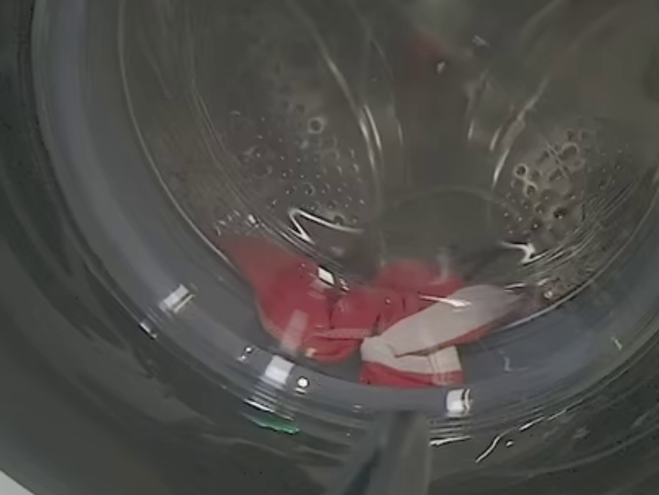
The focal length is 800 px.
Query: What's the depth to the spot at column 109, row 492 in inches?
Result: Around 17.3 inches.
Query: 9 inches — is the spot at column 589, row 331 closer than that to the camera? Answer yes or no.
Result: No.
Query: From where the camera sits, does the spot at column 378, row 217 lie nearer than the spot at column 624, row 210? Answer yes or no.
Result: No.
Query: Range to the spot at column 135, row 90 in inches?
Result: Around 18.2 inches.
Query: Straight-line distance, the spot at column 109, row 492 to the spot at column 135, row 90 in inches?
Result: Around 8.1 inches.
